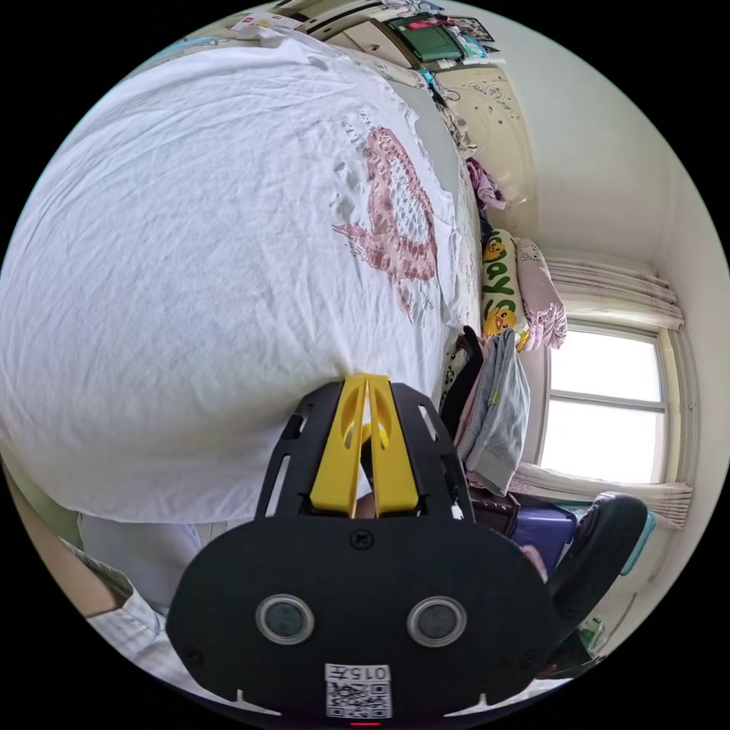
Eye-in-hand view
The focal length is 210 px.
1. Pixel column 234, row 505 or pixel column 219, row 287, farther from camera?
pixel column 234, row 505
2. Which is the more faraway one, pixel column 235, row 391 or pixel column 328, row 297?
pixel column 328, row 297
3. Estimate the distance that separates pixel column 180, row 416 and pixel column 483, row 306. I need it in cm. Number only.
177.1
